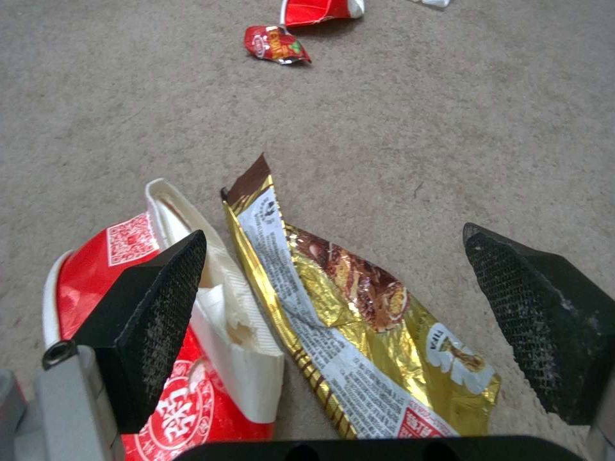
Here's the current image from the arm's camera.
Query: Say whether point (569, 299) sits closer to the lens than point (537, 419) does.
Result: yes
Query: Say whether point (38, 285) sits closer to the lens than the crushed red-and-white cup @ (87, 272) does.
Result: no
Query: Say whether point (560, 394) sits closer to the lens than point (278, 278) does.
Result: yes
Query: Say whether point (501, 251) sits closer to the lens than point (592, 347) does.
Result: no
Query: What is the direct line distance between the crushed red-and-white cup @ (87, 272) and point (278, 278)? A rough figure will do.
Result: Looks like 11 cm.
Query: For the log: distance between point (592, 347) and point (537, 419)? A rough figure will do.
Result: It's about 15 cm.
